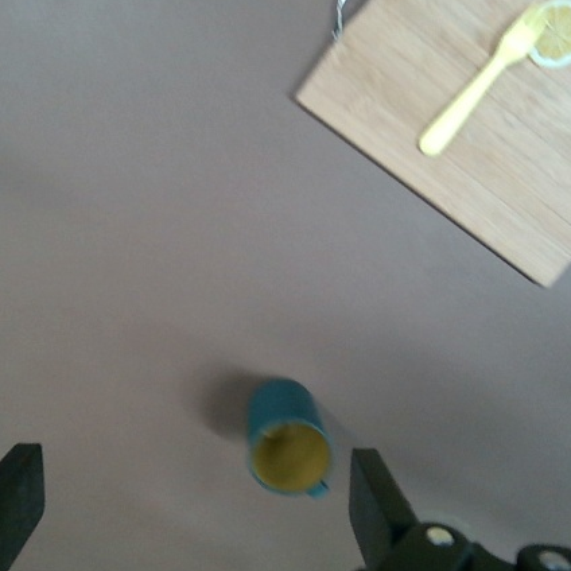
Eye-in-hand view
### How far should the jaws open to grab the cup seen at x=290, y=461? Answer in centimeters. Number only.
8.0

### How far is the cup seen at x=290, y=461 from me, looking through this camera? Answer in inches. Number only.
21.2

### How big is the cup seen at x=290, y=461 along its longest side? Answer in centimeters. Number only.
11.7

